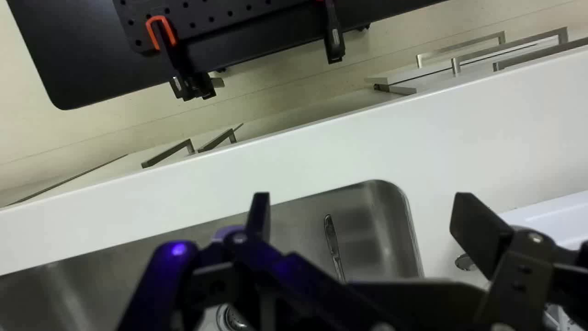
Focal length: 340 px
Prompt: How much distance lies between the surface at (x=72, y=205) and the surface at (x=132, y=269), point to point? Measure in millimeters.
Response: 248

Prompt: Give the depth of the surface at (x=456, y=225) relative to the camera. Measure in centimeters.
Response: 15.6

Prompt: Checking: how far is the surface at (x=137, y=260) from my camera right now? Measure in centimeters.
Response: 68.8

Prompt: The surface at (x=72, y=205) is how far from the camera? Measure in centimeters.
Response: 49.8

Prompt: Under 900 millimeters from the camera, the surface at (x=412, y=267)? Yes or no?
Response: Yes.

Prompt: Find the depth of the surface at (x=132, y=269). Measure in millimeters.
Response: 693

